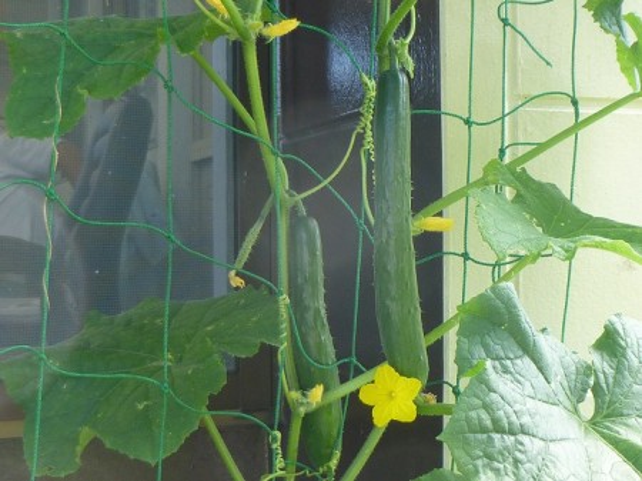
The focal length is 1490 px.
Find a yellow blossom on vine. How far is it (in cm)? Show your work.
Position in the image: (391, 396)
Endpoints: (375, 371), (410, 421)
Apparent size = √((410 − 375)² + (421 − 371)²) = 61 px
Real size ≈ 4.4 cm
Depth = focal length × real size ÷ apparent size = 1490 × 4.4 ÷ 61 = 107.5 cm
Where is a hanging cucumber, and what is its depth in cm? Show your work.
Position in the image: (397, 231)
Endpoints: (388, 69), (403, 374)
Apparent size = √((403 − 388)² + (374 − 69)²) = 305 px
Real size ≈ 22.2 cm
Depth = focal length × real size ÷ apparent size = 1490 × 22.2 ÷ 305 = 108.5 cm
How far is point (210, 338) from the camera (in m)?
1.13
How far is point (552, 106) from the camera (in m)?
1.37
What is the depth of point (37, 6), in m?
1.26
